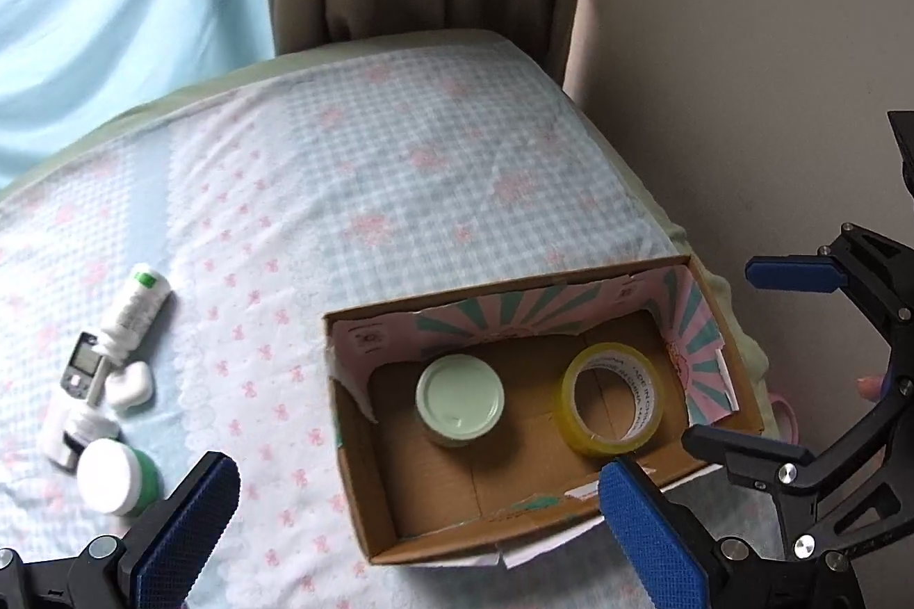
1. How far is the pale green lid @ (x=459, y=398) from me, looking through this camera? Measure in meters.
0.334
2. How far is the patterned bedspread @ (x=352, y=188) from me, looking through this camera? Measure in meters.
0.466
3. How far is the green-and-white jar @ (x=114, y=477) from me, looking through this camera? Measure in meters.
0.291
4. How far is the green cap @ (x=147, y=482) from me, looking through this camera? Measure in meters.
0.317
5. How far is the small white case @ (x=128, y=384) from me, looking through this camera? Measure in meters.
0.361
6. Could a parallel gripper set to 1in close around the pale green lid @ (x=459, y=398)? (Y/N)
N
